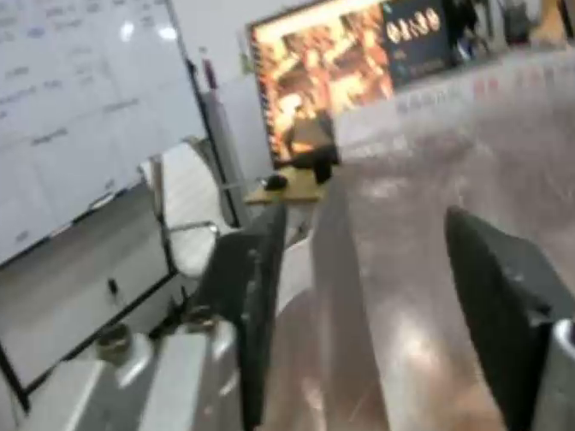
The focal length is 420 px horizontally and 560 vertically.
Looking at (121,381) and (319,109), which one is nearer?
(121,381)

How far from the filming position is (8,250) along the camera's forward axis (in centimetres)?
232.9

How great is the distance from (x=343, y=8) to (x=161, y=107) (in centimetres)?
205.1

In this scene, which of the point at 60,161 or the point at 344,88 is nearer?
the point at 344,88

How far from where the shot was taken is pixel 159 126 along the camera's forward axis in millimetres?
3063

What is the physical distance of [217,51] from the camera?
3490mm

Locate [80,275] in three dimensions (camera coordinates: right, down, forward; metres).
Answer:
(-1.308, 0.291, 2.796)

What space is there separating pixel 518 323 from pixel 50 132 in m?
2.826

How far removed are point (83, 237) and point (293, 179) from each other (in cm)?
171.9

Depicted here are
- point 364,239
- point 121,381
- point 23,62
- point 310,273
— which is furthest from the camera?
point 23,62

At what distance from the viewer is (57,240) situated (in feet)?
8.852

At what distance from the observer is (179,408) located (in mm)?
70

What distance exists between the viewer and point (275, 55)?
1408 mm

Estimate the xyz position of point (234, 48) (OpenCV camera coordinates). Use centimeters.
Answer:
(-43.4, -105.5, 360.7)

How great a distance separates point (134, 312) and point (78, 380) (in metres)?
3.106

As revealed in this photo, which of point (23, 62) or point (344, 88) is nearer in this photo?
point (344, 88)

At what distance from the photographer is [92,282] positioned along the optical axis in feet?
9.345

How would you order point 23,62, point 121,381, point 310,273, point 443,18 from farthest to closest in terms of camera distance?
point 23,62, point 443,18, point 310,273, point 121,381

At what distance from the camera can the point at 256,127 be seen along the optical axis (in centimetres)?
346.9

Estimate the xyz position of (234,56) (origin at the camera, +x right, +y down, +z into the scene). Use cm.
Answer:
(-43.4, -100.6, 360.5)

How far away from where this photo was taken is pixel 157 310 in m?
3.102

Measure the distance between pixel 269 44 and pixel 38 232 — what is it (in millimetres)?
1732

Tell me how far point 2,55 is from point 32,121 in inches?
10.67
